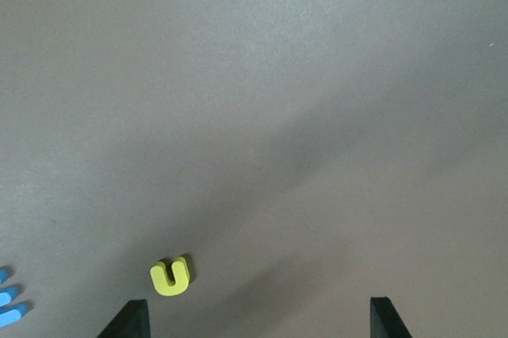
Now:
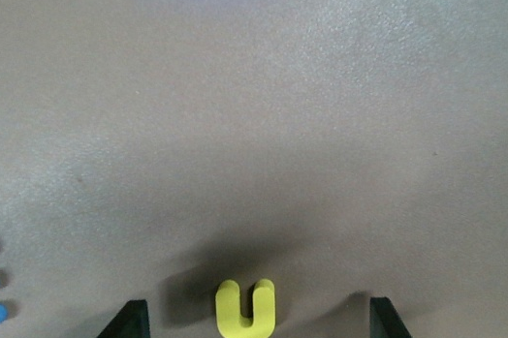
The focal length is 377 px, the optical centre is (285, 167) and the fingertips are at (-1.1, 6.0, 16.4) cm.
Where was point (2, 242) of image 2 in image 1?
[15, 267]
